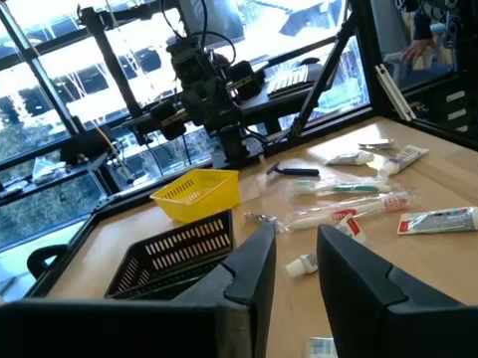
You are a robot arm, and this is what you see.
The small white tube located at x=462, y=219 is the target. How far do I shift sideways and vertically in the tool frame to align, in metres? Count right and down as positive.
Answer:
(0.194, 0.094)
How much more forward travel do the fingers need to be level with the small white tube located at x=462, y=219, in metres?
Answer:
0.203
